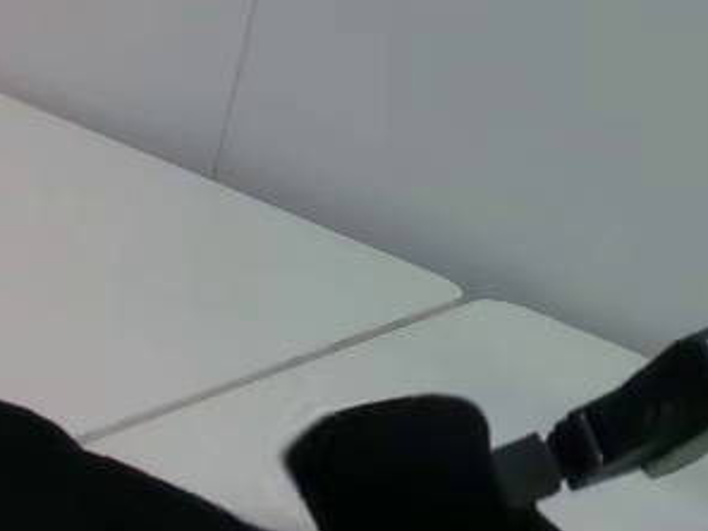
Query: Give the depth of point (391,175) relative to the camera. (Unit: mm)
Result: 966
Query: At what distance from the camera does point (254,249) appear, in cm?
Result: 87.7
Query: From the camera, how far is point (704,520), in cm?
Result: 66.0
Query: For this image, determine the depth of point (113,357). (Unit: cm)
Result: 66.9
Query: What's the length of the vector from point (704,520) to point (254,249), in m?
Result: 0.333
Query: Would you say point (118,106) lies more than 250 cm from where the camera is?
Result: Nope.
